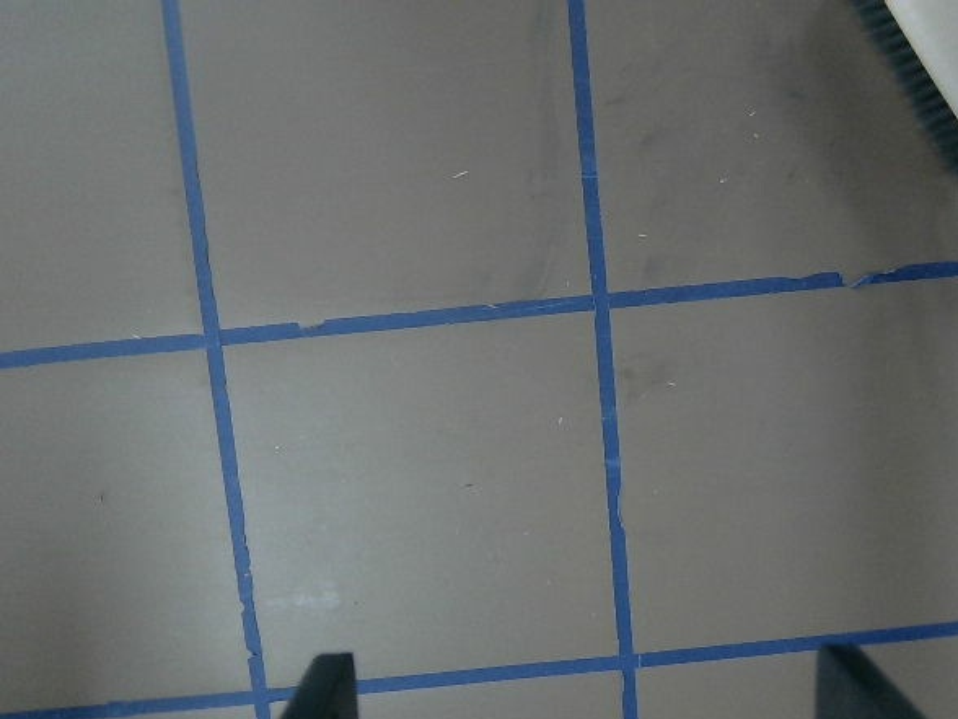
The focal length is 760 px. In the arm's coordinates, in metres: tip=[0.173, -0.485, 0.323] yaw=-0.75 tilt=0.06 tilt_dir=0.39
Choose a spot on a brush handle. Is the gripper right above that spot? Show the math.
Brush handle: pixel (950, 33)
Where the gripper would land: (536, 457)
Gap right in the picture ~ 0.228 m
Gap up in the picture ~ 0.236 m
Picture right, in the arm's axes = (cos(yaw), sin(yaw)) = (cos(-0.75), sin(-0.75)) = (0.732, -0.682)
Picture up, in the arm's axes = (-sin(yaw), cos(yaw)) = (0.682, 0.732)
Move = gap right * picture right + gap up * picture up = 0.228 * (0.732, -0.682) + 0.236 * (0.682, 0.732) = (0.328, 0.017) m
Goal = tip + move = (0.173, -0.485) + (0.328, 0.017) = (0.501, -0.468) m
Length of the move = sqrt(0.328**2 + 0.017**2) = 0.328 m
Lined up (within 0.02 m)? 0.328 >= 0.02, so no
